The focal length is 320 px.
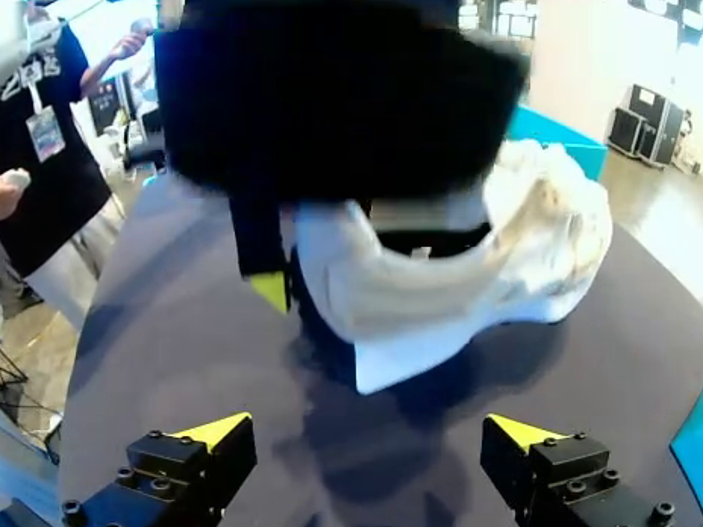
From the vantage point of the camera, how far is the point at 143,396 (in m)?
0.27

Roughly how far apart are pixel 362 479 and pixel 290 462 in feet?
0.20

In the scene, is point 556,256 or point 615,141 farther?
point 615,141

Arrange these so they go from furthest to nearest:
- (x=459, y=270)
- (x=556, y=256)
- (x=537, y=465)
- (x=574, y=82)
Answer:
1. (x=574, y=82)
2. (x=556, y=256)
3. (x=459, y=270)
4. (x=537, y=465)

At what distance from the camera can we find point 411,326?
0.531 ft

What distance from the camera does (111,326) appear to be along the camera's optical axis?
1.143 ft

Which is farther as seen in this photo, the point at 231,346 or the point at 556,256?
the point at 231,346

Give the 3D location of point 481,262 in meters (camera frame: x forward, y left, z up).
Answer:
(0.139, -0.060, 0.001)

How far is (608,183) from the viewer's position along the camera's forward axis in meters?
2.52

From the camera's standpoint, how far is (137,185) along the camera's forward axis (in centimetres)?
300.3

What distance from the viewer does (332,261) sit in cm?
13.4

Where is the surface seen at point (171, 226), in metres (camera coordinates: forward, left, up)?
(0.535, 0.340, 0.079)

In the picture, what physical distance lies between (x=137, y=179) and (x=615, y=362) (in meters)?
4.30

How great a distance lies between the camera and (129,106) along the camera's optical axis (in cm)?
275.9

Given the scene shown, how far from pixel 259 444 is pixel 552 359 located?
0.30 meters

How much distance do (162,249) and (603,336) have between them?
2.172ft

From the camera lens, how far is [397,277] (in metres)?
0.14

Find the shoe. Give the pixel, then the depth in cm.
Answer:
(470,259), 13.8 cm
